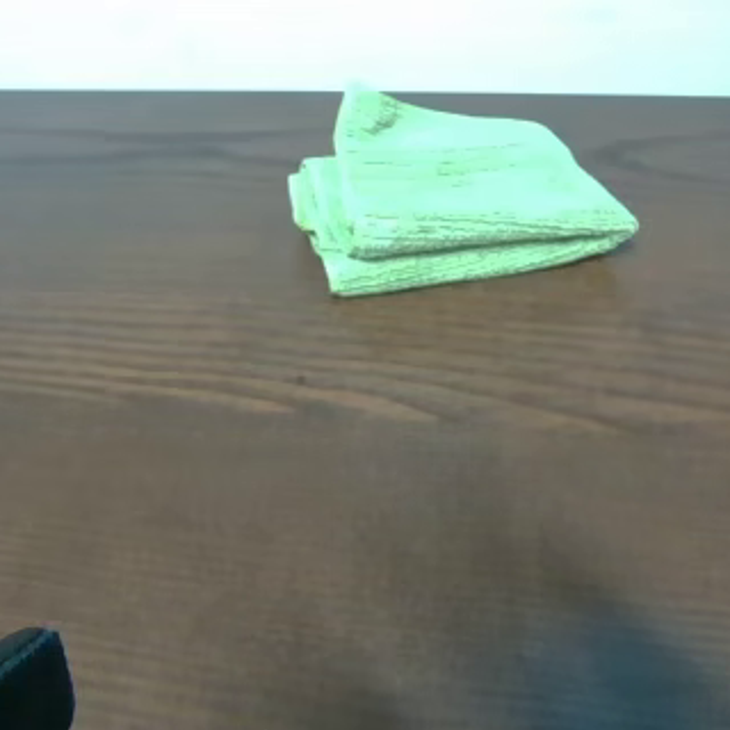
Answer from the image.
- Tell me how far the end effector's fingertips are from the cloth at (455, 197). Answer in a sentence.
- Distance from the claw tips to the cloth at (455, 197) is estimated at 315 millimetres.
